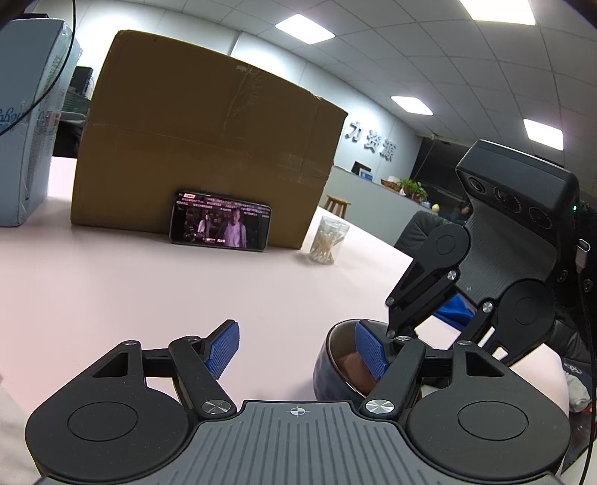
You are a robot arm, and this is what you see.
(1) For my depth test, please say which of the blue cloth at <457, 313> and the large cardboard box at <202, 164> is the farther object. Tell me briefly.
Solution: Looks like the blue cloth.
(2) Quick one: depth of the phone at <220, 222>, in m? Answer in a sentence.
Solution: I'd say 0.400 meters.
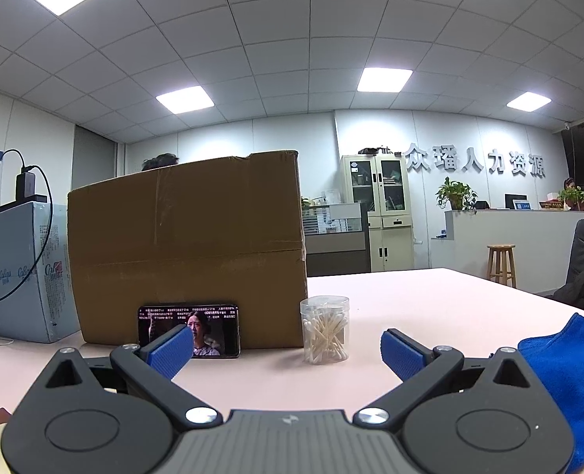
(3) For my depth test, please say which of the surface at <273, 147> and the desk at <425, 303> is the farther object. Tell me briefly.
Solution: Looks like the surface at <273, 147>.
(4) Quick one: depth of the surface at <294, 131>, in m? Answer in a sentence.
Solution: I'd say 4.009 meters.
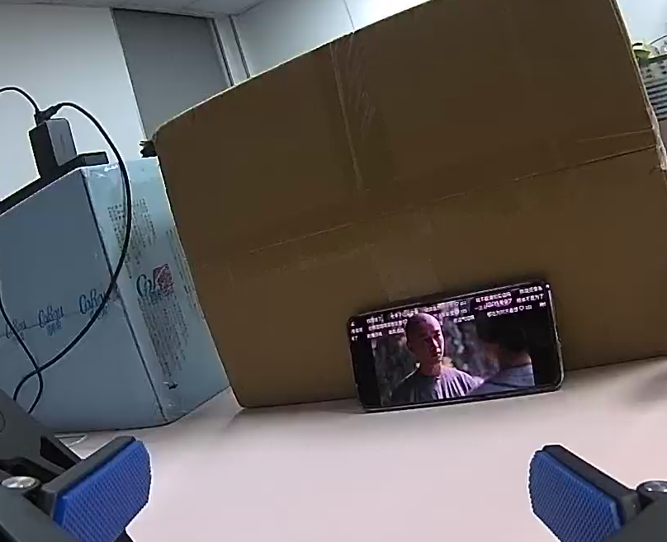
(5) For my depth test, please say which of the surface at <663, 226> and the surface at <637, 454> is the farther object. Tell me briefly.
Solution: Looks like the surface at <663, 226>.
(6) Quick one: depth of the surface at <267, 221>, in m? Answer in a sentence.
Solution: I'd say 0.506 meters.
